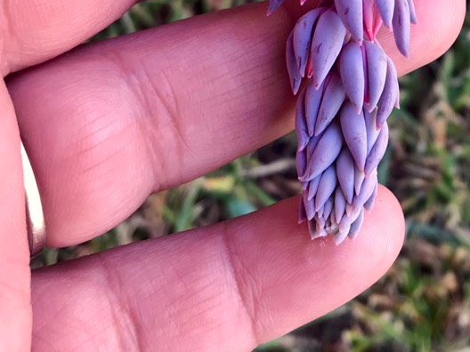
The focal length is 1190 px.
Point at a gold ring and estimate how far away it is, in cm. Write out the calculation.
Location: (33, 207)
Edges: (22, 141), (38, 253)
Apparent size = sqrt((38 - 22)^2 + (253 - 141)^2) = 113 px
Physical size: about 2.0 cm
Depth = focal length * physical size / apparent size = 1190 * 2.0 / 113 = 21.1 cm
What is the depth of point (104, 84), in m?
0.21
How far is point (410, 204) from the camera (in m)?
0.27
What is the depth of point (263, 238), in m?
0.21
